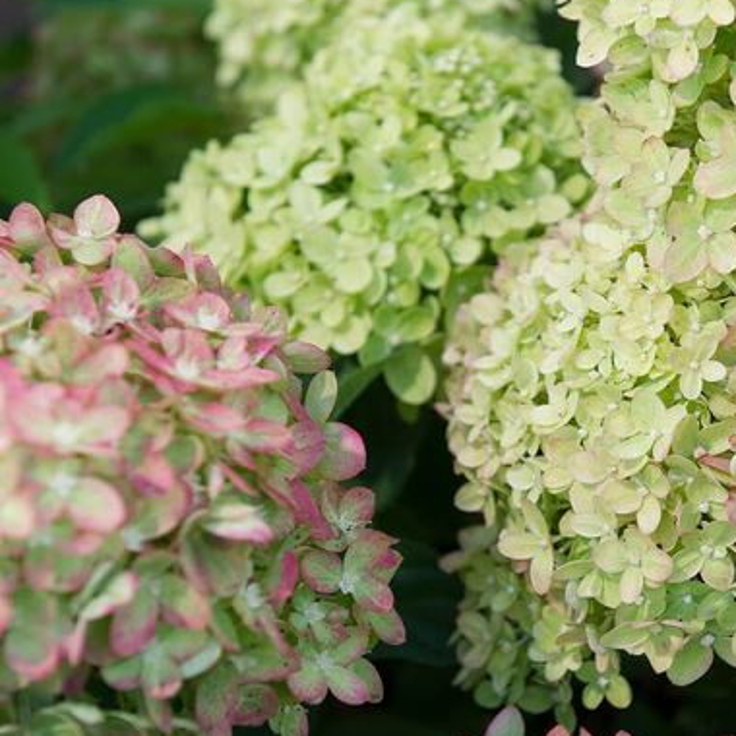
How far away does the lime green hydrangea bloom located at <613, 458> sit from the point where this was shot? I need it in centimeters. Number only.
62.4
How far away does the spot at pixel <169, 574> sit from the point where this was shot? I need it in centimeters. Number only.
54.6
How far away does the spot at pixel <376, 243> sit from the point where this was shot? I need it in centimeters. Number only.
71.8
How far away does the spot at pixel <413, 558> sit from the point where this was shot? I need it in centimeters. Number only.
72.0
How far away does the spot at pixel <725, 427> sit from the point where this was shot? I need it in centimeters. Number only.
61.1
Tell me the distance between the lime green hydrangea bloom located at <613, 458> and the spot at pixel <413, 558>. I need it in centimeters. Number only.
11.4
